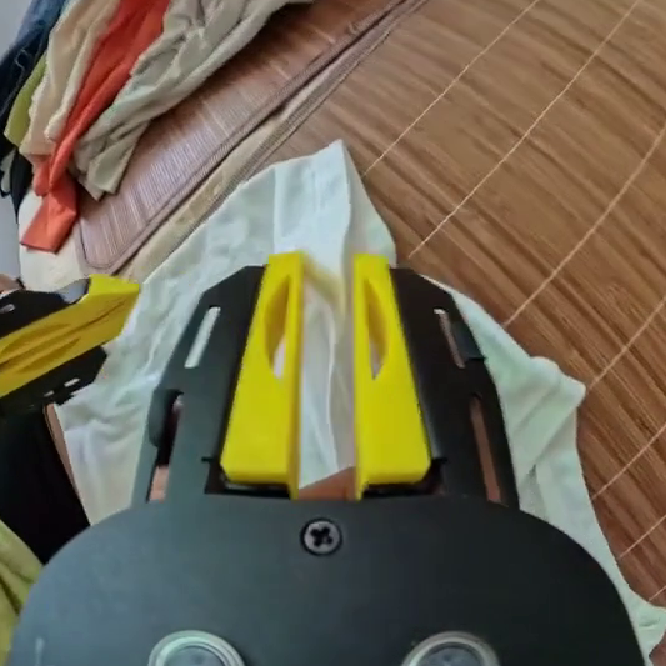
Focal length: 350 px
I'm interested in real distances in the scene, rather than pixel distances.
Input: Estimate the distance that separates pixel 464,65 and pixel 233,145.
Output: 196 mm
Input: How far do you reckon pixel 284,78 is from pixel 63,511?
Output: 582 mm
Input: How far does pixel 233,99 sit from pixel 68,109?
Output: 221 mm
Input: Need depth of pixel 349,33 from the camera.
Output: 217 mm
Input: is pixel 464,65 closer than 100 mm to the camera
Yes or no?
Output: No
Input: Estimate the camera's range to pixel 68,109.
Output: 273 mm
